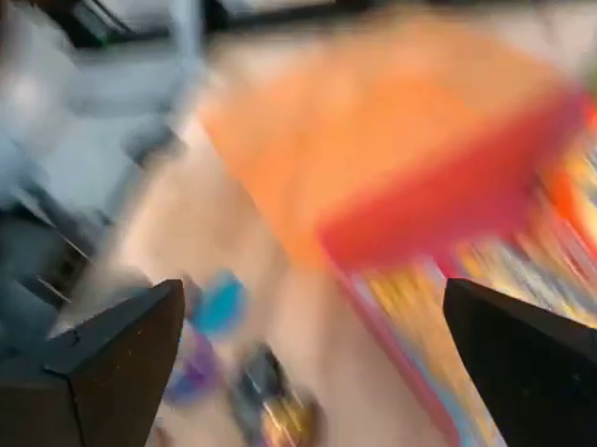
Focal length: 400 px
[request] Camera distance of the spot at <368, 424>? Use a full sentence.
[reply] The range from the camera to the spot at <368, 424> is 248 mm.
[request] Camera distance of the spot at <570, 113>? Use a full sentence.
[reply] The range from the camera to the spot at <570, 113> is 313 mm.
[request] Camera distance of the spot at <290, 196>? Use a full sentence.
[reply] The range from the camera to the spot at <290, 196> is 380 mm.
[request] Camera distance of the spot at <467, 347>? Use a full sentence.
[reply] The range from the camera to the spot at <467, 347> is 98 mm.
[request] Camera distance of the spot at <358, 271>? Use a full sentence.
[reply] The range from the camera to the spot at <358, 271> is 312 mm.
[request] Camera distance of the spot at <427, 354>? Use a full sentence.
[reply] The range from the camera to the spot at <427, 354> is 193 mm.
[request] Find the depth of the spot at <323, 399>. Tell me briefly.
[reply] The depth of the spot at <323, 399> is 262 mm.
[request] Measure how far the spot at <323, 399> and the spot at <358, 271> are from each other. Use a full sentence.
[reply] A straight line from the spot at <323, 399> to the spot at <358, 271> would be 97 mm long.
